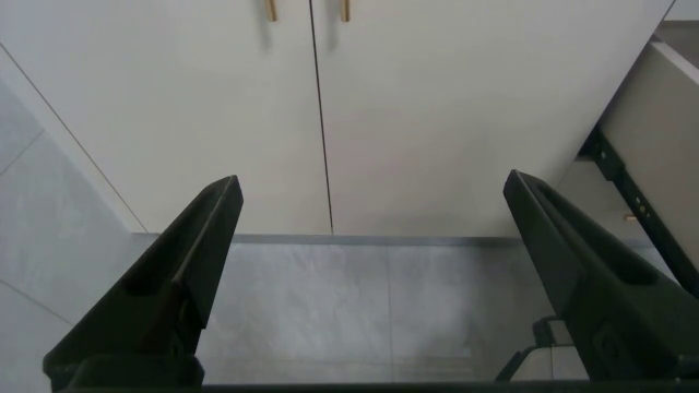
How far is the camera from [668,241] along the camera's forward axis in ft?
1.36

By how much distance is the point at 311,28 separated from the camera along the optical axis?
1.361 feet

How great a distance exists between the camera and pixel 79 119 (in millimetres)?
518

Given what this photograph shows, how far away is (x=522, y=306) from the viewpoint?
729mm

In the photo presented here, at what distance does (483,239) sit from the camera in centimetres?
81.0

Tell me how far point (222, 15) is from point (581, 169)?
22.88 inches

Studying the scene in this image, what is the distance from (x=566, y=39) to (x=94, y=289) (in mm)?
827

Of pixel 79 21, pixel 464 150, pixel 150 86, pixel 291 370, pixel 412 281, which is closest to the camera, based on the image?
pixel 79 21

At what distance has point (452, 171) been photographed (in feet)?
1.93

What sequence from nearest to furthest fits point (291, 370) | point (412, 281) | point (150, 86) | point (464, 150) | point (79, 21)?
point (79, 21) → point (150, 86) → point (464, 150) → point (291, 370) → point (412, 281)

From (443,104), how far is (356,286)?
0.43 meters

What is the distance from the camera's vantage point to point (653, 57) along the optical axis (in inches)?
17.05

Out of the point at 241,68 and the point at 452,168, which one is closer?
the point at 241,68

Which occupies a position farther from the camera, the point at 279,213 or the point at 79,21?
the point at 279,213

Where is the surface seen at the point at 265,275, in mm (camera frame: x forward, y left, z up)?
(772, 175, -162)

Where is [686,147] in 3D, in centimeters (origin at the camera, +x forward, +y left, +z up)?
(39.4, -38.5, 6.0)

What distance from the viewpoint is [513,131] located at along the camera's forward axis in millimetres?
525

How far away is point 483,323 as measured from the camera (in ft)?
2.32

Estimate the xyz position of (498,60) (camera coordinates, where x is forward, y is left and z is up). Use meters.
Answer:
(0.440, -0.191, 0.176)

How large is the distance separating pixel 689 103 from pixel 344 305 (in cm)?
61.0

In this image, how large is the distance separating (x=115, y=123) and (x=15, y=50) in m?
0.13

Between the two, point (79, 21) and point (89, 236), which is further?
point (89, 236)

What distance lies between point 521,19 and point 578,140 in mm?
233
